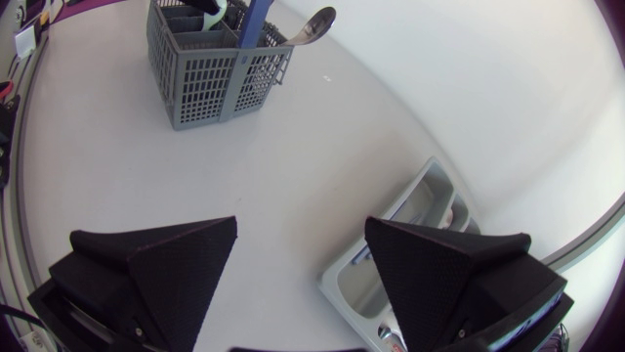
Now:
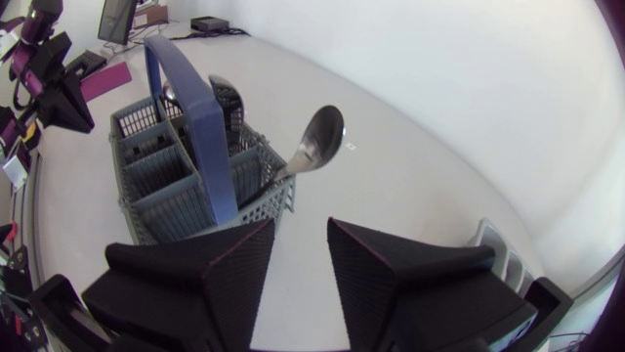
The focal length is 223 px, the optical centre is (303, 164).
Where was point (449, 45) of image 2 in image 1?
[428, 29]
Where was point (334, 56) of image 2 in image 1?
hidden
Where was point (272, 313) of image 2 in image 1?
[245, 163]
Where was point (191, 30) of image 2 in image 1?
out of view
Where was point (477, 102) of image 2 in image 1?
[442, 78]
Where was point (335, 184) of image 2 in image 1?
[310, 95]
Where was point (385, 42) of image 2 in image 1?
[374, 15]
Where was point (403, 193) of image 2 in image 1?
[364, 120]
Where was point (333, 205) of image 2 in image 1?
[306, 107]
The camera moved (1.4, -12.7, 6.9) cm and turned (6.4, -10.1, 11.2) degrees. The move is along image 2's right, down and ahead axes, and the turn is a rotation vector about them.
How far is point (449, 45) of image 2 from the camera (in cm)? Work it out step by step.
In image 1: (428, 29)
Lens distortion: too large to triangulate
Estimated depth ≈ 41.0 cm
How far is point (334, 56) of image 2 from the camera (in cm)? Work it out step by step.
In image 1: hidden, so can't triangulate
Estimated depth ≈ 66.6 cm
